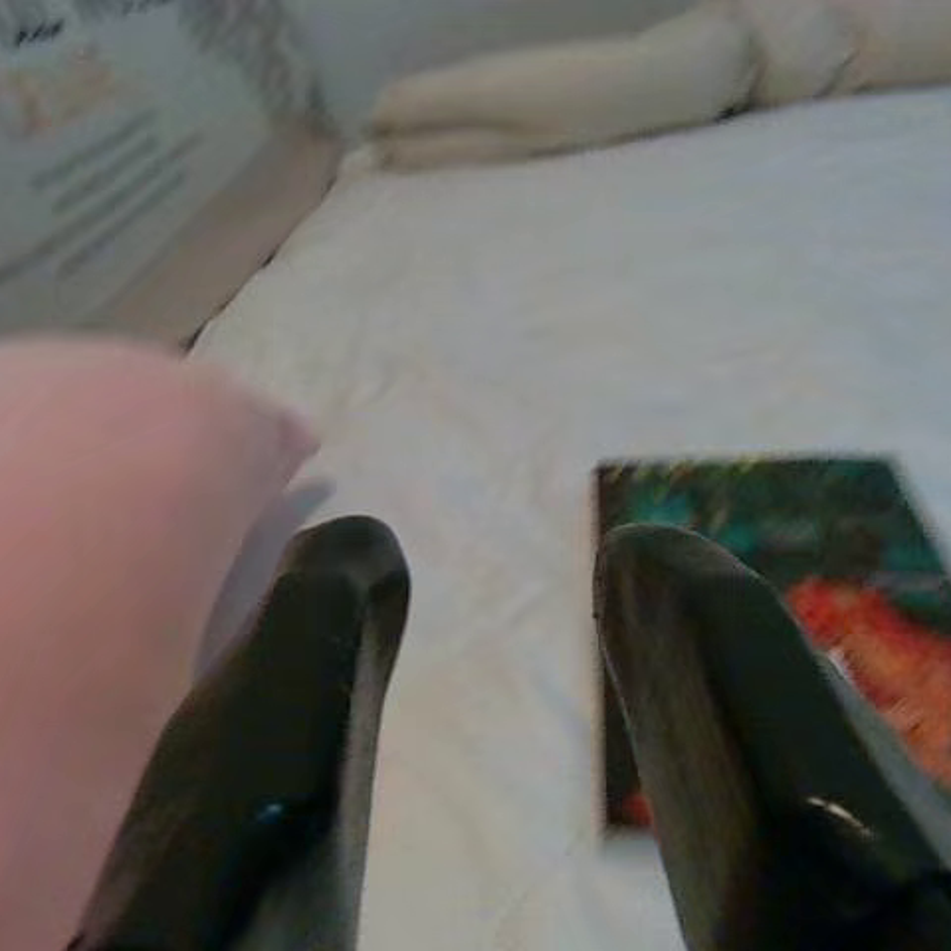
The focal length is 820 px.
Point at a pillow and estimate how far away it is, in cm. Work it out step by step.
Pixel: (680, 74)
Edge pixels: (376, 141), (754, 50)
Span in pixels = √((754 − 376)² + (141 − 50)²) = 389 px
True span ≈ 50.0 cm
Depth = focal length × true span / span in pixels = 820 × 50.0 / 389 = 105.4 cm
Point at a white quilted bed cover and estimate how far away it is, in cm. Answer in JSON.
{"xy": [831, 276], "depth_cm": 61.4}
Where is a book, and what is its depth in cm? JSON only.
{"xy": [831, 529], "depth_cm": 37.2}
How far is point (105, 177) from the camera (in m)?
0.71
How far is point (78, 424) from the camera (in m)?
0.31
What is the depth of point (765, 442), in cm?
45.5
